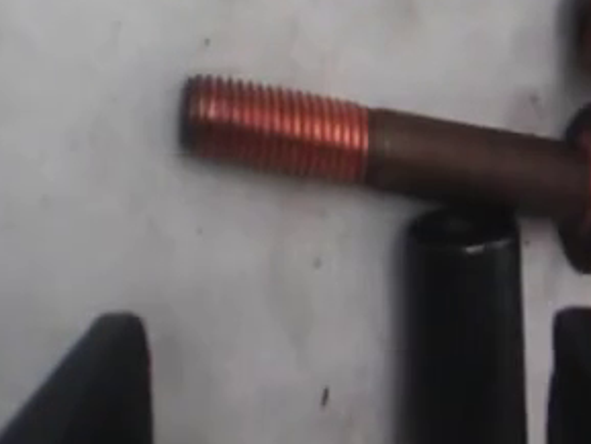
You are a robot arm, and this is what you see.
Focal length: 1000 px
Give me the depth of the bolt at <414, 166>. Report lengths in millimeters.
129

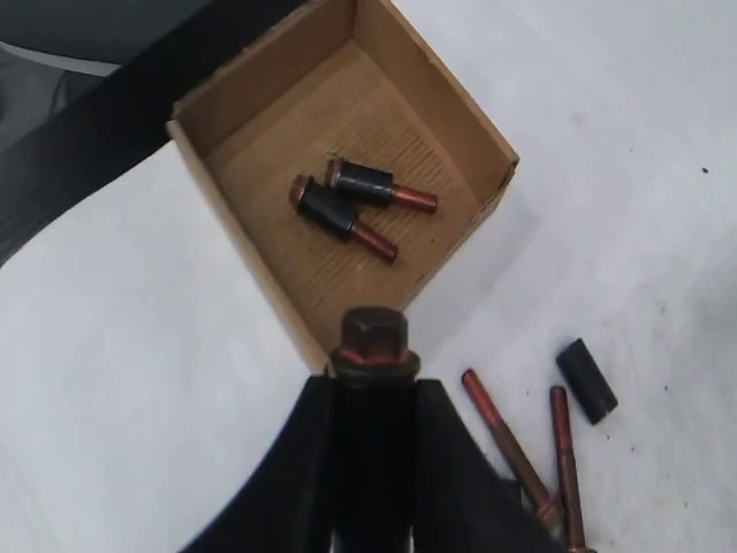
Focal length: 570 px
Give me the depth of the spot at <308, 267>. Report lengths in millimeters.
323

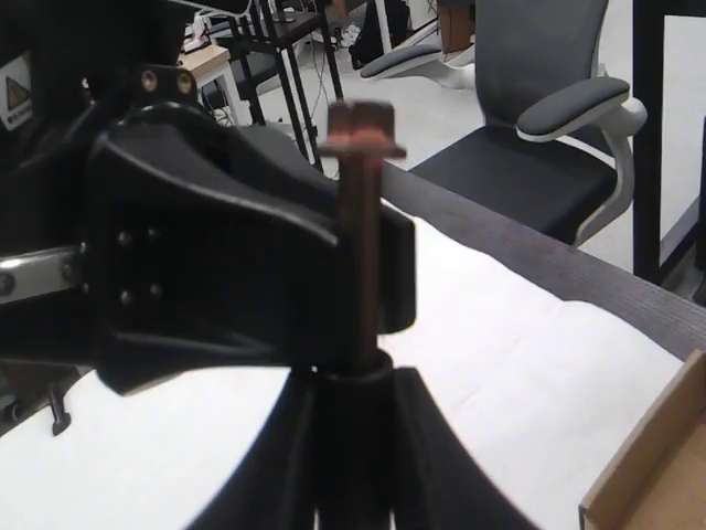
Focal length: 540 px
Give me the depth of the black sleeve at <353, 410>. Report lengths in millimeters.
101

